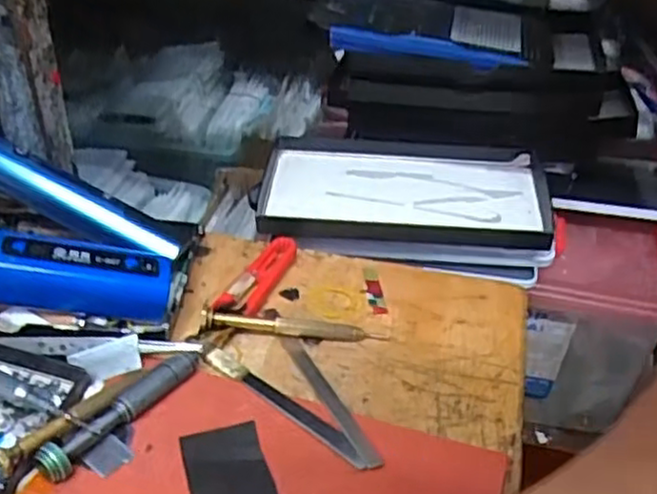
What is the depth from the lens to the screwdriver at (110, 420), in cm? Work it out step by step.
Edge pixels: (41, 472), (200, 353)
Actual size across the view ≈ 9.7 cm
Size in pixels = √((200 - 41)² + (472 - 353)²) = 199 px
Focal length ≈ 730 px
Distance from the camera = focal length · actual size / size in pixels = 730 · 9.7 / 199 = 35.6 cm
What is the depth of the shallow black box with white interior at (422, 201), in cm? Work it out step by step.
Edge pixels: (260, 188), (550, 203)
Actual size across the view ≈ 20.5 cm
Size in pixels = √((550 - 260)² + (203 - 188)²) = 290 px
Distance from the camera = focal length · actual size / size in pixels = 730 · 20.5 / 290 = 51.6 cm
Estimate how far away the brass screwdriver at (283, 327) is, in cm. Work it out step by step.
Edge pixels: (201, 320), (389, 336)
Actual size across the view ≈ 10.7 cm
Size in pixels = √((389 - 201)² + (336 - 320)²) = 189 px
Distance from the camera = focal length · actual size / size in pixels = 730 · 10.7 / 189 = 41.3 cm
